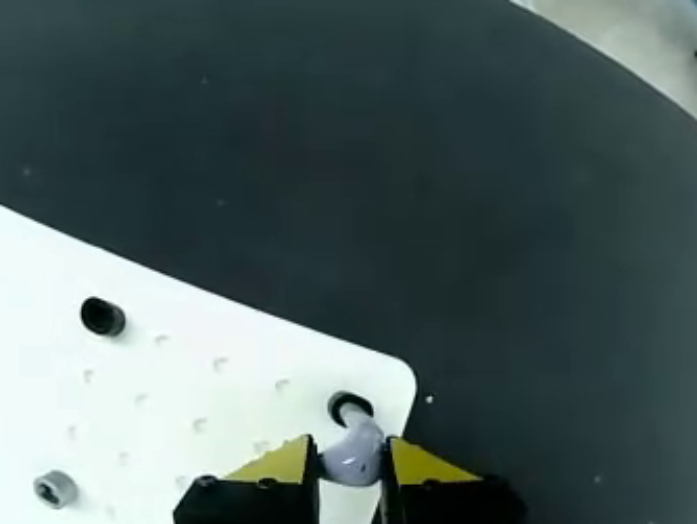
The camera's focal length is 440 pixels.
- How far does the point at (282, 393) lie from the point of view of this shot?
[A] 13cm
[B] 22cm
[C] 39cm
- [A]
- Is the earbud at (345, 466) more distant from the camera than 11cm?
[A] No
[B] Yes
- [A]
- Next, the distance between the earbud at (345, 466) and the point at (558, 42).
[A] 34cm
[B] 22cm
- [B]
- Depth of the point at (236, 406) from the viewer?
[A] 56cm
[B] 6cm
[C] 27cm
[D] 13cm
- [D]
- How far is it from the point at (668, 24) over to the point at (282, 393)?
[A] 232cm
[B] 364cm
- [A]
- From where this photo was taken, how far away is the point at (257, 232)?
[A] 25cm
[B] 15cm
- [B]
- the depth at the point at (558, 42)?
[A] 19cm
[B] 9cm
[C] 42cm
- [A]
